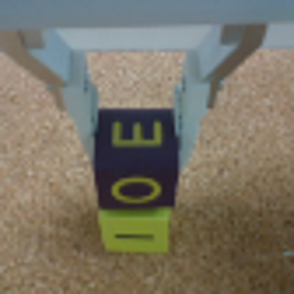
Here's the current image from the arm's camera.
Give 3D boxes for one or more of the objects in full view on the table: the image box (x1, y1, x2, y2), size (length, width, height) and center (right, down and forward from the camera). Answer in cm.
lime green block: [98, 206, 172, 252]; [3.8, 1.4, 3.3]; [-0.3, 4.3, 18.7] cm

